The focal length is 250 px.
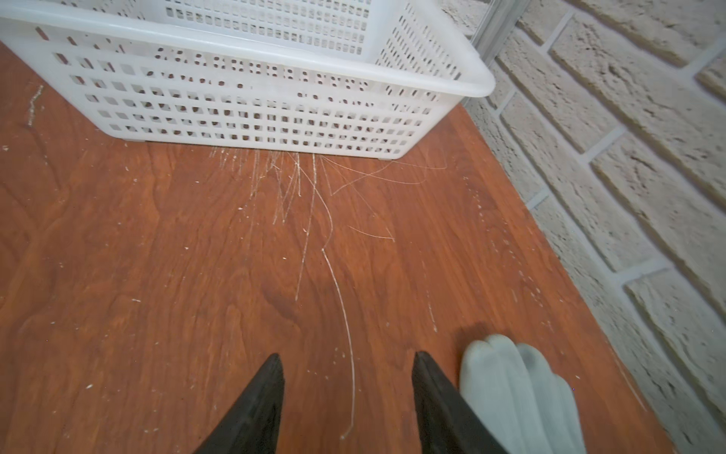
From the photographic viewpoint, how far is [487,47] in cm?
41.2

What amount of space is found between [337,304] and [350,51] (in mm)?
350

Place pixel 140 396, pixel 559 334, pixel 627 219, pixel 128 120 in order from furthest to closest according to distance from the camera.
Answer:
pixel 627 219
pixel 559 334
pixel 128 120
pixel 140 396

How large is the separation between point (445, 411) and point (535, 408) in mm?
148

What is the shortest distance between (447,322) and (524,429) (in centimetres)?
7.1

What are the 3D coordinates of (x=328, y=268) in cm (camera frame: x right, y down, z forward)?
(-1.7, 3.4, 20.0)

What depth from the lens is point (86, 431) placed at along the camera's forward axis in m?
0.122

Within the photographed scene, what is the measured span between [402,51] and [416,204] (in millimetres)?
191

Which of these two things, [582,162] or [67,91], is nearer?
[67,91]

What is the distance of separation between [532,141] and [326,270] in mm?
348

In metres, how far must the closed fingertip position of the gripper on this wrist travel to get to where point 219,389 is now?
0.096

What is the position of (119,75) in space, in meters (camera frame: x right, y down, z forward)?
(-0.144, -0.086, 0.159)

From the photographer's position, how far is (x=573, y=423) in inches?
6.63

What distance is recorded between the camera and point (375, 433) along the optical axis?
5.91 inches

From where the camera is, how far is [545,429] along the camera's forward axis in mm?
163

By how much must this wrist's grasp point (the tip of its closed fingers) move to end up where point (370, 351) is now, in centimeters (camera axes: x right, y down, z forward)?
(1.5, 3.3, 8.0)

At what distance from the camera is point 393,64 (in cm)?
33.2

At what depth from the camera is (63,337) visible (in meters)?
0.139

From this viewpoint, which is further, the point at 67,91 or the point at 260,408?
the point at 67,91

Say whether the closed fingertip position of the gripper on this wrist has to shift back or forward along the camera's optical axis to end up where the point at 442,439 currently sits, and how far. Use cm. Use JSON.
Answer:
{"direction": "back", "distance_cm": 2.5}

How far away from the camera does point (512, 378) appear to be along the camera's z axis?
0.169 metres

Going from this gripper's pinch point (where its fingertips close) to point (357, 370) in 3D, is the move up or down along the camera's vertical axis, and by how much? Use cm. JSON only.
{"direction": "down", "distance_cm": 4.1}

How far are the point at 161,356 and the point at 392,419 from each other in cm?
14.1

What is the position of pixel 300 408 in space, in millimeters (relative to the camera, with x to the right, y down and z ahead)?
(-29, 101, 148)

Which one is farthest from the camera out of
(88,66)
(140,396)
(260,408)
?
(88,66)

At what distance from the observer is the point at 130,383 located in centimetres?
13.6
